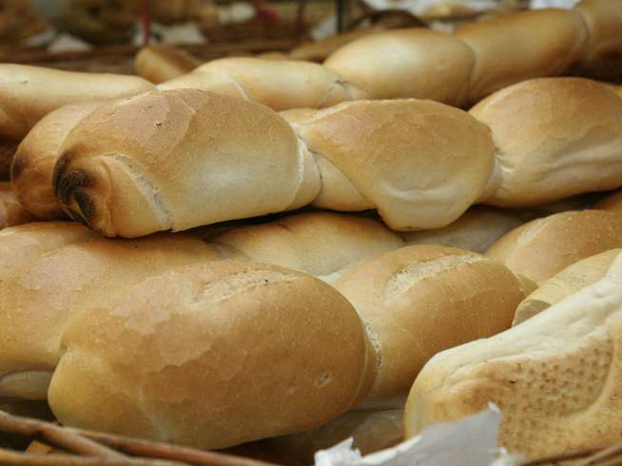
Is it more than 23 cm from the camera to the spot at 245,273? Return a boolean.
True
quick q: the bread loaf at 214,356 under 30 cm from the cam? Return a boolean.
False
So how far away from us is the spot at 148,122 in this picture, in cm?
The spot at 148,122 sits about 53.1 cm away.
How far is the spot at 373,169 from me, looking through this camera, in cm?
The spot at 373,169 sits about 58.3 cm away.
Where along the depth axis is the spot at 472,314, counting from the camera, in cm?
About 52.9 cm.
